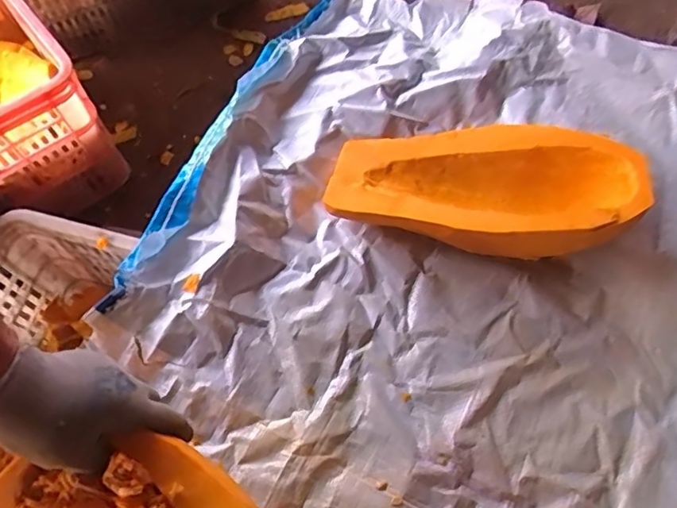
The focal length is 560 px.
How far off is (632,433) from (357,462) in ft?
0.83

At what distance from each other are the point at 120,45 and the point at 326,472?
97.1 cm

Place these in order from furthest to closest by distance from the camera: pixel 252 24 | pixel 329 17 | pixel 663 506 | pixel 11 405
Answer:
pixel 252 24 → pixel 329 17 → pixel 663 506 → pixel 11 405

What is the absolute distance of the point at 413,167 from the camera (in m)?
0.58

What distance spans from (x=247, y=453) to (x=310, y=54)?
0.45m

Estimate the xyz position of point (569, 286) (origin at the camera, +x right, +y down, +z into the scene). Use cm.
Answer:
(23.3, 3.2, 56.0)

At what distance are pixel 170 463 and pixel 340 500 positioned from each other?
162 millimetres

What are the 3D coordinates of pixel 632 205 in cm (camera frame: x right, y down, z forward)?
(26.4, -4.3, 49.8)

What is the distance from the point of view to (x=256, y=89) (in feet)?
2.08

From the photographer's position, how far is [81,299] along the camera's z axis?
0.87 m

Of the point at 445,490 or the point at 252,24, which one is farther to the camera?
the point at 252,24

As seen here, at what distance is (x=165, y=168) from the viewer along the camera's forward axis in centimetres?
107.4

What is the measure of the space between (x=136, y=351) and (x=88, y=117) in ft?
1.57

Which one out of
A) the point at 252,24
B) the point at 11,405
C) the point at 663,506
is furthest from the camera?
the point at 252,24

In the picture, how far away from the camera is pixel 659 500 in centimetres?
48.0

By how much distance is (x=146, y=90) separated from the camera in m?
1.10

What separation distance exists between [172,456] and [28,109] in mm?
593

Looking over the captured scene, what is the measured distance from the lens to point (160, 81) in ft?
3.65

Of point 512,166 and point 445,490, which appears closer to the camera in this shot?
point 445,490

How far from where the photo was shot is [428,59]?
0.67 meters

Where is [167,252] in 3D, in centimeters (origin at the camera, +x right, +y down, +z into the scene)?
(-17.4, -0.2, 56.4)

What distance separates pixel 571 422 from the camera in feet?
1.69
